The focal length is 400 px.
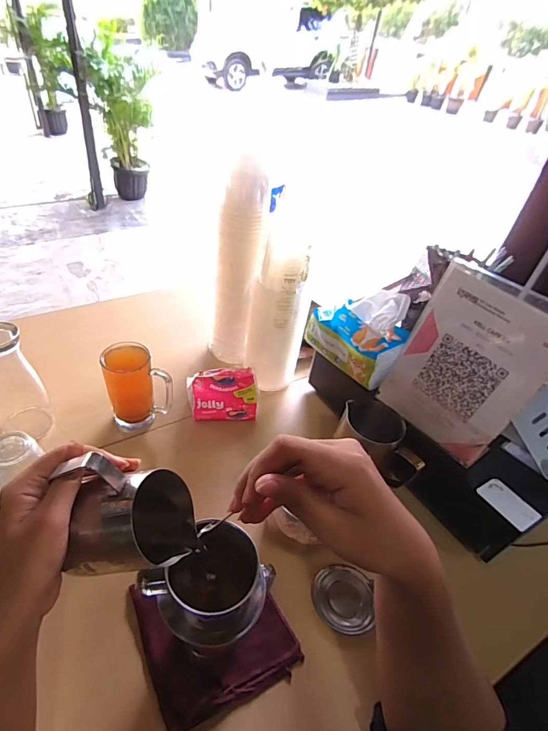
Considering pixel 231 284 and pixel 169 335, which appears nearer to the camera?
pixel 231 284

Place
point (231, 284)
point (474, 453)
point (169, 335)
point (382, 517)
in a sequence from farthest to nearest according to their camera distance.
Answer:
point (169, 335) → point (231, 284) → point (474, 453) → point (382, 517)

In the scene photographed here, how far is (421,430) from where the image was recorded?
21.70 inches

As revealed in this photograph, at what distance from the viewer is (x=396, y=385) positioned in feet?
1.855

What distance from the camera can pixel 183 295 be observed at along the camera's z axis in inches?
38.09

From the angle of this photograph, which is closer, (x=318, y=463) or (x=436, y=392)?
(x=318, y=463)

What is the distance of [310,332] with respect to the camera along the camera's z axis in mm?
661

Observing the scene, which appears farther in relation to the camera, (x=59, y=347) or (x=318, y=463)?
(x=59, y=347)

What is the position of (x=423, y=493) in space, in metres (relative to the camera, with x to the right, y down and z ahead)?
(0.202, 0.179, 0.556)

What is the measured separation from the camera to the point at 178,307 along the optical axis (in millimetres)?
898

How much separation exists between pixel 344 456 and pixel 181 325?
64.7cm

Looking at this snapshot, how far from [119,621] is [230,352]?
460mm

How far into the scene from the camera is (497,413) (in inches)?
18.93

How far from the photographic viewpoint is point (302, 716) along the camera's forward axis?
0.367 meters

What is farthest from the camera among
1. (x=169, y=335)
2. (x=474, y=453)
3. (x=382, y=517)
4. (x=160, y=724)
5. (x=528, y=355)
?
(x=169, y=335)

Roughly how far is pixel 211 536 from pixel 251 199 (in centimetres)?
46.1

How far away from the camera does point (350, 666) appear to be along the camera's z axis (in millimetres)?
405

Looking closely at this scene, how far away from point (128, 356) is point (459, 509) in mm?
482

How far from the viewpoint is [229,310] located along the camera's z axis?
0.695 meters

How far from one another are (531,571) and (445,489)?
21.6 cm

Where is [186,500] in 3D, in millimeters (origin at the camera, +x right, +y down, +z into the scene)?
(-69, 106, 297)

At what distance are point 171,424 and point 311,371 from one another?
0.258 metres

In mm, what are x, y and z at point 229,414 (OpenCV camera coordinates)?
(-74, 80, 617)
